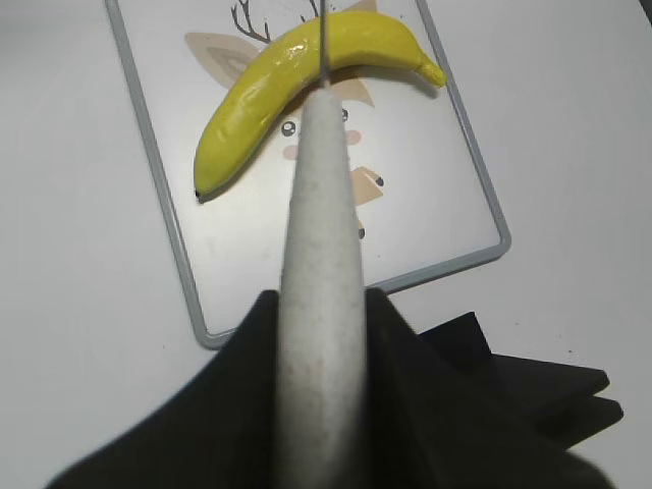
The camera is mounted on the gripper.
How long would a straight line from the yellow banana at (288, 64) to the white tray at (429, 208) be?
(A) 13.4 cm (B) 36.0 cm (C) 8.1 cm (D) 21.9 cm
(A) 13.4 cm
